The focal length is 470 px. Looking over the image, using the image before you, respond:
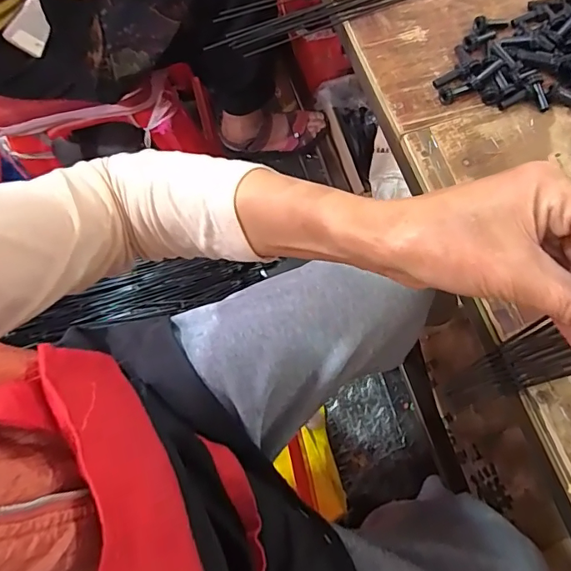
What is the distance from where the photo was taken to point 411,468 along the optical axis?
3.387 ft

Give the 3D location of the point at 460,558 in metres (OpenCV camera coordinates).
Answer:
(0.190, 0.277, 0.539)

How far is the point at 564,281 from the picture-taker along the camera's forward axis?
0.193 m

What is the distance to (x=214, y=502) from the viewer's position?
0.483 meters

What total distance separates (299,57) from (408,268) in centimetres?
82.2

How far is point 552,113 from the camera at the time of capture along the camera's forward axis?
424mm

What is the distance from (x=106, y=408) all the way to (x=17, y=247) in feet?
0.330

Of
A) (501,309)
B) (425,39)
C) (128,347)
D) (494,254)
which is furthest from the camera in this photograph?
(128,347)

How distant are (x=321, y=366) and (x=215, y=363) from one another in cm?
10.2

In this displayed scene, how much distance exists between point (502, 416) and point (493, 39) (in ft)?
2.709

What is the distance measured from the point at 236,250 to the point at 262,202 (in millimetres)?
61

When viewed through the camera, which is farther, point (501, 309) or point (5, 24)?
point (5, 24)

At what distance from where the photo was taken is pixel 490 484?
3.331 ft

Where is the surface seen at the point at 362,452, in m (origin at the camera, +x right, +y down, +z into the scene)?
(0.172, 0.333, 1.063)

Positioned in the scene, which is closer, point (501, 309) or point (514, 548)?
point (501, 309)

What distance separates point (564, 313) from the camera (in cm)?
19.3

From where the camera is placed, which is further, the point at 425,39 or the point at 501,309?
the point at 425,39

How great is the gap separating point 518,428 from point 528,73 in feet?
2.660

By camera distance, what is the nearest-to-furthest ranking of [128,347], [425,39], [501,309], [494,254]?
[494,254], [501,309], [425,39], [128,347]

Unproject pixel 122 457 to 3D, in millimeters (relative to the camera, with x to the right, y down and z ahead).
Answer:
(-77, 81, 273)

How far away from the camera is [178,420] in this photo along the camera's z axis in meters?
0.499

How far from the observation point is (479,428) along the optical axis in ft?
3.399

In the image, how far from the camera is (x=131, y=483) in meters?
0.271
